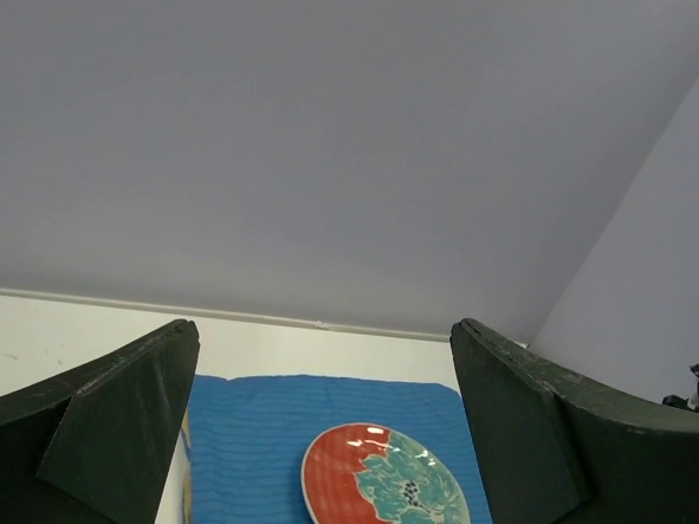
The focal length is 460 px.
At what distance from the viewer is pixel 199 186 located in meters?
0.694

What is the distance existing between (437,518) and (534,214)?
1.965 feet

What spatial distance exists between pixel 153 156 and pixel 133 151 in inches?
1.05

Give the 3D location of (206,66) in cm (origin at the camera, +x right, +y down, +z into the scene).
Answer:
(-19.0, -25.9, 61.6)

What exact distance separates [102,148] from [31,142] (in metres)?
0.084

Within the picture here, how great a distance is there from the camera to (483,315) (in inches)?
40.43

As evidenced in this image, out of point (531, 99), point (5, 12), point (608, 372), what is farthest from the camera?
point (608, 372)

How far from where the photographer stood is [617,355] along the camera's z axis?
0.922 meters

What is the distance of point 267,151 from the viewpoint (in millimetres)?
698

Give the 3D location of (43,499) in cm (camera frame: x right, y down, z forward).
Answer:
(-5.0, 3.8, 7.2)

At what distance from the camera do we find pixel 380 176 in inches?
30.48

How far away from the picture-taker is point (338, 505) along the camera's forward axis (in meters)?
0.524

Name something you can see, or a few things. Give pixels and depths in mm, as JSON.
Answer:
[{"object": "plate", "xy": [387, 492], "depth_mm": 568}]

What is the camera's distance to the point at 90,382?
90 mm

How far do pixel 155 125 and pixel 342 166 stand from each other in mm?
280

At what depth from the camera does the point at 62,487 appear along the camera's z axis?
0.077 metres

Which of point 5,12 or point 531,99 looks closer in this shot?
point 5,12

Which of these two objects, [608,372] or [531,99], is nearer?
[531,99]
